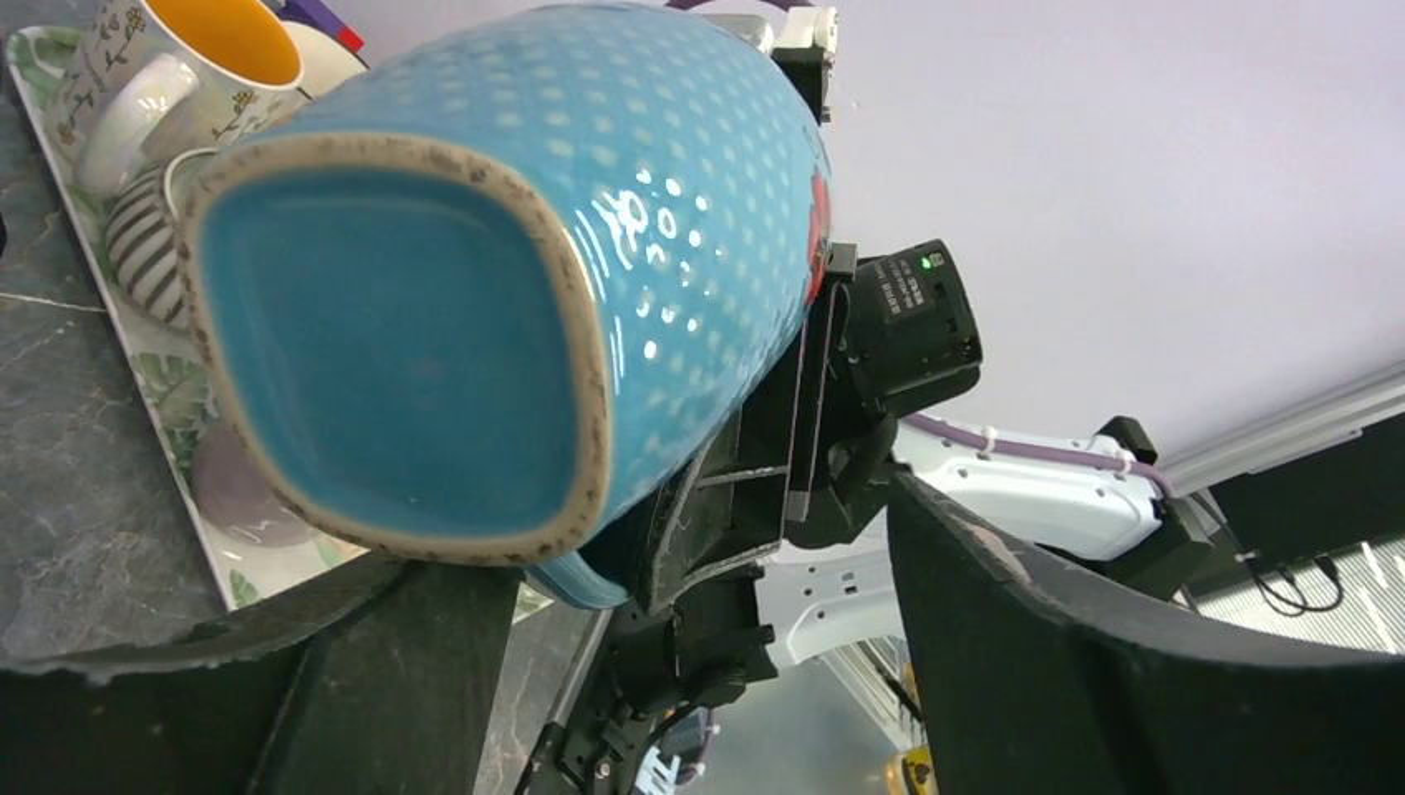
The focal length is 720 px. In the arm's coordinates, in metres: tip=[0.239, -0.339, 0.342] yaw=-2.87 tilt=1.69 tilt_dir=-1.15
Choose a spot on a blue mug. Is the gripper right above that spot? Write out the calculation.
Blue mug: pixel (504, 252)
Going straight down, the gripper lands at: (664, 512)
Offset right in the picture ≈ -0.069 m
Offset up in the picture ≈ -0.037 m, ignoring height (the point only appears above the landing spot because of the viewpoint)
Picture right, in the arm's axes = (cos(yaw), sin(yaw)) = (cos(-2.87), sin(-2.87)) = (-0.963, -0.268)
Picture up, in the arm's axes = (-sin(yaw), cos(yaw)) = (0.268, -0.963)
Move = offset right × picture right + offset up × picture up = -0.069 × (-0.963, -0.268) + (-0.037) × (0.268, -0.963) = (0.057, 0.054) m
New position = tip + move = (0.239, -0.339) + (0.057, 0.054) = (0.296, -0.285) m
Length of the move = √(0.057² + 0.054²) = 0.079 m
Lined up (within 0.02 m)? 0.079 ≥ 0.02, so no
